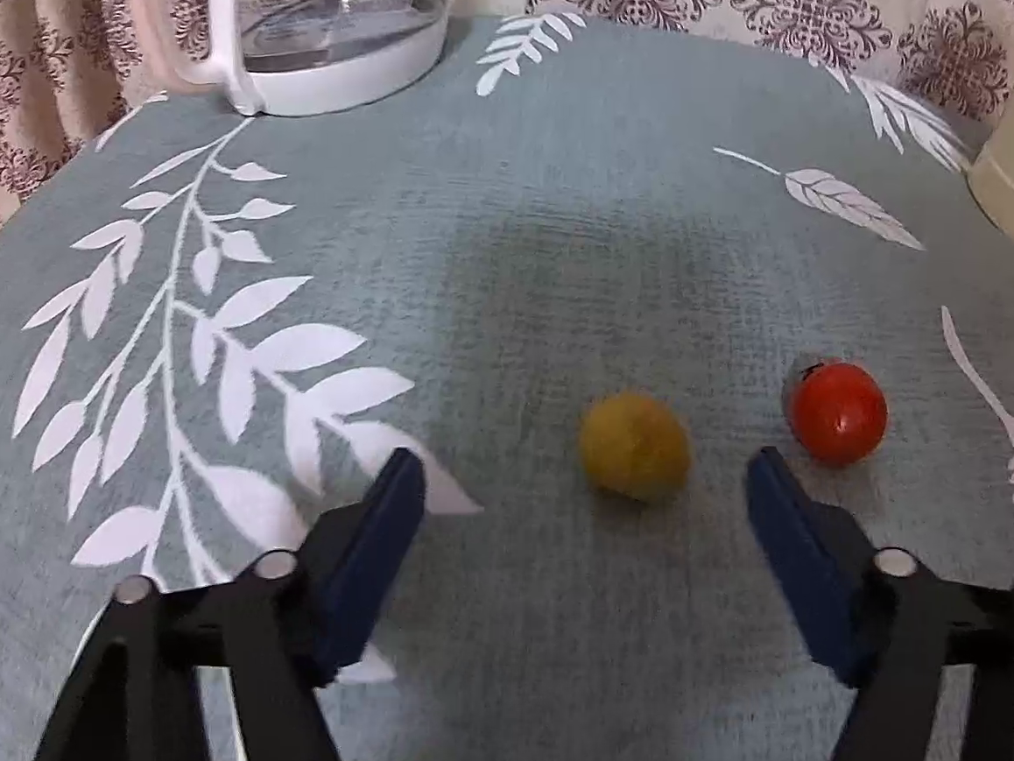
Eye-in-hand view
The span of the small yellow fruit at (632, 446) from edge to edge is 3 centimeters.
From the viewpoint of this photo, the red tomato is 14 centimeters away.
